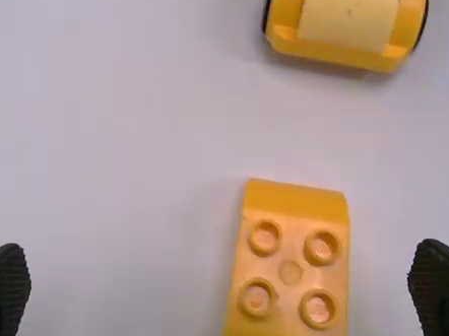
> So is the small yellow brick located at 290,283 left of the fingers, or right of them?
right
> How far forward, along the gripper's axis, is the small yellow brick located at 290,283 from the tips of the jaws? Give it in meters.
approx. 0.006 m
